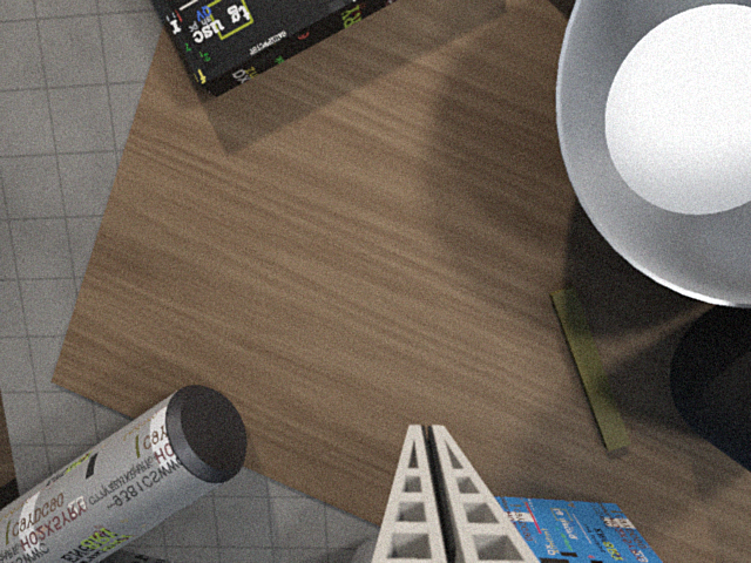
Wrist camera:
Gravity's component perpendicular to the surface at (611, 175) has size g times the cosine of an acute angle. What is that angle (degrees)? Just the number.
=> 36
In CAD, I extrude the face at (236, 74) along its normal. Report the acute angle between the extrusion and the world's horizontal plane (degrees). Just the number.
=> 0
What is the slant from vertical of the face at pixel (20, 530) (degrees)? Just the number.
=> 59
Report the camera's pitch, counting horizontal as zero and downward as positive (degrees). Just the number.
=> 82
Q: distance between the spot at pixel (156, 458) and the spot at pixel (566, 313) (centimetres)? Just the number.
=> 21
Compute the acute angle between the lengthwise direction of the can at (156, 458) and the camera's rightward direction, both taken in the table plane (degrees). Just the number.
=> 34
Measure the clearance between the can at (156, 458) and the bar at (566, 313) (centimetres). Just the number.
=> 18
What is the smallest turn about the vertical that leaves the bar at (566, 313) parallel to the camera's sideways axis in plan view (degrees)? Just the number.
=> 68
